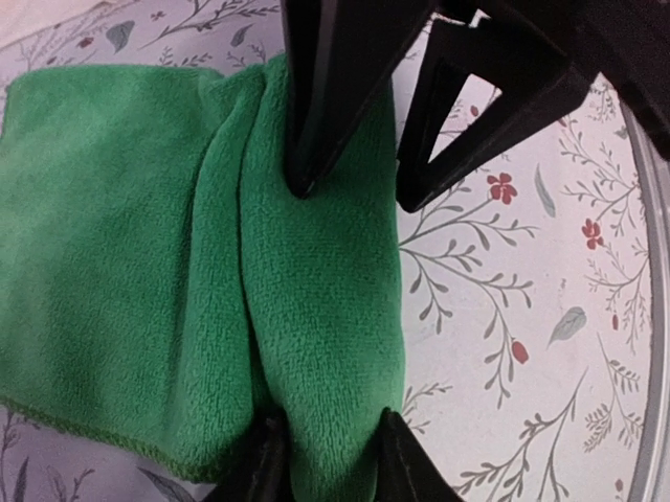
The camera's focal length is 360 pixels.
The camera depth at point <246, 196> is 10.7cm.
Of point <630, 250> and point <57, 213>, the one in front from the camera's view is point <57, 213>.
In the depth comparison of point <549, 335> and point <101, 299>, the closer one is point <101, 299>.
The green towel at <137, 272> sits 10.6cm from the camera.
